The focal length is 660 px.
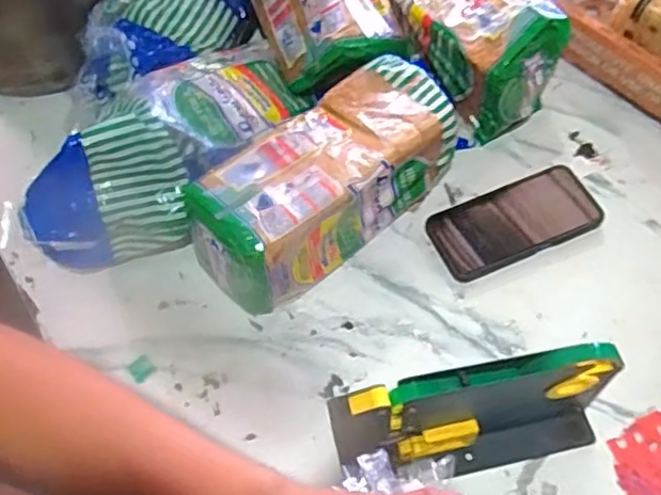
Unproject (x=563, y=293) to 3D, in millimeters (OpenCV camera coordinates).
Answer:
(224, 45, 642)

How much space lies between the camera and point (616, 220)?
2.231 feet

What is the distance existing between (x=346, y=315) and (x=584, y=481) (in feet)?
0.820

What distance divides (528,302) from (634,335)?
0.098m

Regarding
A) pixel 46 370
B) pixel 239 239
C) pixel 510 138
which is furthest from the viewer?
pixel 510 138

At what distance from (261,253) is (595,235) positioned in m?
0.345

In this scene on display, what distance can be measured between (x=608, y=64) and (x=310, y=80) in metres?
0.335

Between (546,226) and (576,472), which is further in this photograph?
(546,226)

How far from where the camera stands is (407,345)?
62.4cm

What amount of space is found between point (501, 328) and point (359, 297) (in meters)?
0.137

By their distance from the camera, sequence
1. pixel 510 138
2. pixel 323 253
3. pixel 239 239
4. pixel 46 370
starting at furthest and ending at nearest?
pixel 510 138 > pixel 323 253 > pixel 239 239 > pixel 46 370

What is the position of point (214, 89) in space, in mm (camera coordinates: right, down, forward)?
(-118, -160, 668)

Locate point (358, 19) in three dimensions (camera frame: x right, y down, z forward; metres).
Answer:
(0.028, -0.233, 0.679)

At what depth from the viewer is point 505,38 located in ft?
2.202

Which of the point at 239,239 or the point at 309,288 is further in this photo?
the point at 309,288

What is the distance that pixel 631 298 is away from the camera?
0.634 metres

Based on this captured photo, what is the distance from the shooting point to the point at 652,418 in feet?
1.898

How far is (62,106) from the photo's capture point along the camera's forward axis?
801mm

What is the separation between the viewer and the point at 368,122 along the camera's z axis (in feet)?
2.095

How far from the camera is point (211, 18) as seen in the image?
753mm

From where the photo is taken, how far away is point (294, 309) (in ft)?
2.131

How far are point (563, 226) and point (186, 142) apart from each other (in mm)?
382
